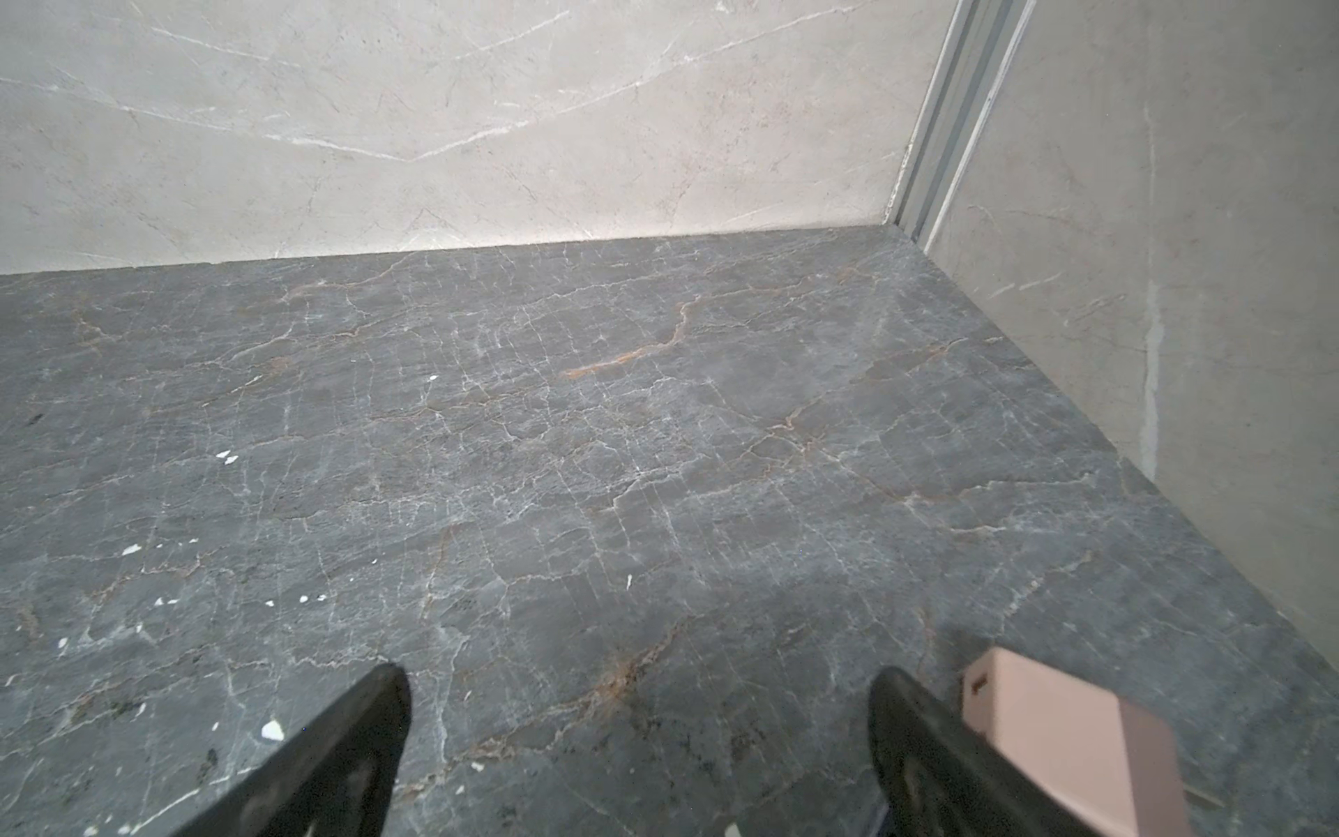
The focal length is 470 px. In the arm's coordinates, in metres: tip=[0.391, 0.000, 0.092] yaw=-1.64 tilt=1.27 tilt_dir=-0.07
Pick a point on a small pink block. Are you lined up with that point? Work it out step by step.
Small pink block: pixel (1051, 730)
Spot straight below the gripper: (639, 783)
Error right in the picture: about 0.121 m
Error up in the picture: about 0.004 m
Picture right, in the arm's axes = (cos(yaw), sin(yaw)) = (cos(-1.64), sin(-1.64)) = (-0.069, -0.998)
Picture up, in the arm's axes = (-sin(yaw), cos(yaw)) = (0.998, -0.069)
Move = error right * picture right + error up * picture up = 0.121 * (-0.069, -0.998) + 0.004 * (0.998, -0.069) = (-0.004, -0.121) m
Target = tip + move = (0.391, 0.000) + (-0.004, -0.121) = (0.387, -0.121) m
Distance to move = sqrt((-0.004)^2 + (-0.121)^2) = 0.121 m
Lined up (within 0.02 m)? 0.121 >= 0.02, so no
